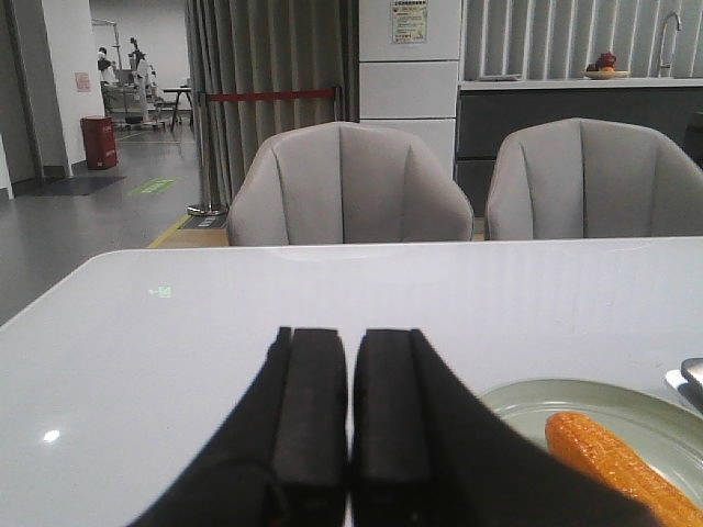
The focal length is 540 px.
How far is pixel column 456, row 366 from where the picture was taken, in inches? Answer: 20.6 in.
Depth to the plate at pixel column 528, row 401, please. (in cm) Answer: 43.5 cm.
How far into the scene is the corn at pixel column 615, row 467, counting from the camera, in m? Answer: 0.327 m.
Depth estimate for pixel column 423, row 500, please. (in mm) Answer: 77 mm.
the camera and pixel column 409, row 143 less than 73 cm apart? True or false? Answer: False.
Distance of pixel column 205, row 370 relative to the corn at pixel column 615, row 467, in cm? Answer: 35.8 cm.
